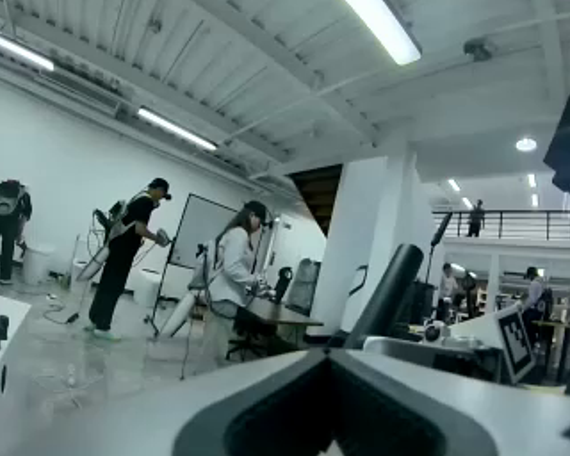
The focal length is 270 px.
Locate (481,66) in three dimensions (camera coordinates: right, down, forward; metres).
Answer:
(1.483, -1.265, 1.533)

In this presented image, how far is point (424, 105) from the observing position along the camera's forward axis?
2227 millimetres

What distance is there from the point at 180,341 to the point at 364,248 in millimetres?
2432

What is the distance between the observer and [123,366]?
6.438 feet

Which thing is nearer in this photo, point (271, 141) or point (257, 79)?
point (257, 79)

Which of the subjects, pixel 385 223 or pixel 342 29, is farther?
pixel 385 223

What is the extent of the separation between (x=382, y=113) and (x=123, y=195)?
160.69 inches

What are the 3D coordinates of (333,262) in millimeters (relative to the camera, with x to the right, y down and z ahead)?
(590, 429, 3220)

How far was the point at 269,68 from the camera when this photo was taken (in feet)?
7.859

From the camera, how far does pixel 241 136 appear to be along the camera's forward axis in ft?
12.258

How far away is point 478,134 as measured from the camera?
2070 millimetres

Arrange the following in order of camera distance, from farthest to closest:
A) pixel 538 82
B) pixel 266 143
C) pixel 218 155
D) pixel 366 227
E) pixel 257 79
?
1. pixel 218 155
2. pixel 266 143
3. pixel 366 227
4. pixel 257 79
5. pixel 538 82

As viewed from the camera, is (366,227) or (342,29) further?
(366,227)

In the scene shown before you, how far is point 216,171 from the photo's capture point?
16.144ft

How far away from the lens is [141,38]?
2.297 m

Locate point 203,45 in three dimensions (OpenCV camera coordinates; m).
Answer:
(-0.824, -1.724, 2.261)

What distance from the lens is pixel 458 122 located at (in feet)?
6.904

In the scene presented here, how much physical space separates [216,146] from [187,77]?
1.156 metres

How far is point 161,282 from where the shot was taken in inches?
153.09

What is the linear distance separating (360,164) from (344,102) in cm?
99.7

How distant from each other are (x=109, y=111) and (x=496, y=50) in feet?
15.121

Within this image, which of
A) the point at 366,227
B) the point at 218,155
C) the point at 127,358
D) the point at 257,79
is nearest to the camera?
the point at 127,358

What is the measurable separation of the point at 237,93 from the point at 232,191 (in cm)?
257.5
